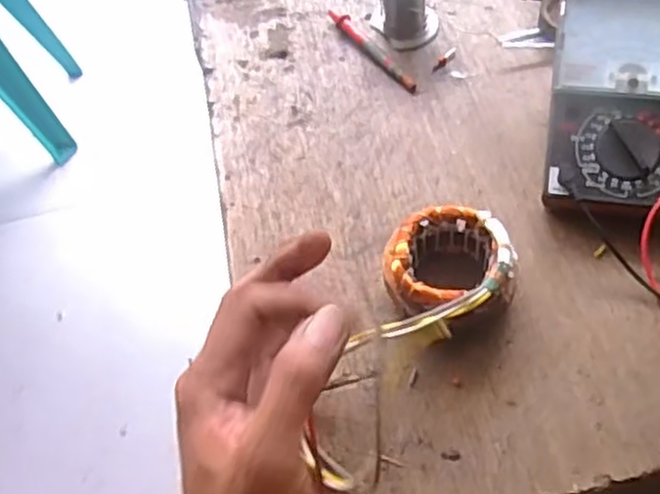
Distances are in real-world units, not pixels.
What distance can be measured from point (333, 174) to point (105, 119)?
1115 millimetres

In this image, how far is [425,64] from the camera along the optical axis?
535mm

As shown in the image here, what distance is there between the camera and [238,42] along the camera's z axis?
0.571 m

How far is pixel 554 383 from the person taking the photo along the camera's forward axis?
1.288ft

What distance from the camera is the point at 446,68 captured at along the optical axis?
530 mm

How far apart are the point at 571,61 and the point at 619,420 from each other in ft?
0.733

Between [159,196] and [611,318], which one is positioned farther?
[159,196]

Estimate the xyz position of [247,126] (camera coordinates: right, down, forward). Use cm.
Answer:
(-5.8, -8.7, 52.2)

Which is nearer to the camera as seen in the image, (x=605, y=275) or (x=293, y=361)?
(x=293, y=361)

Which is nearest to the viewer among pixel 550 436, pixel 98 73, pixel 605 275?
pixel 550 436

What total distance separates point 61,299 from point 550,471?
3.386ft

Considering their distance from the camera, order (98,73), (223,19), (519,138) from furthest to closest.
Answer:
(98,73) > (223,19) > (519,138)

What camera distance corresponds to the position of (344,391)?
40.8 cm

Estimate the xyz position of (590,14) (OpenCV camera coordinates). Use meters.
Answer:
(0.172, -0.154, 0.450)

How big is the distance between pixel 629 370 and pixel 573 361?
0.031 m

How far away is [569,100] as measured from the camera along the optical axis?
17.22 inches

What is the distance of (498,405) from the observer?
391mm

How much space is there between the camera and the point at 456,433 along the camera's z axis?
1.272ft

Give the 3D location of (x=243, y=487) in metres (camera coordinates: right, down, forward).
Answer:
(-0.031, 0.089, 0.282)

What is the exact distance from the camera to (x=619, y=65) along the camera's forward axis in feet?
1.436

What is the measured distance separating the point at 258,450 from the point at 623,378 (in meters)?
0.216

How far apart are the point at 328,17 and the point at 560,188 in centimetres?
25.4

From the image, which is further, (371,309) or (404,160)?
(404,160)
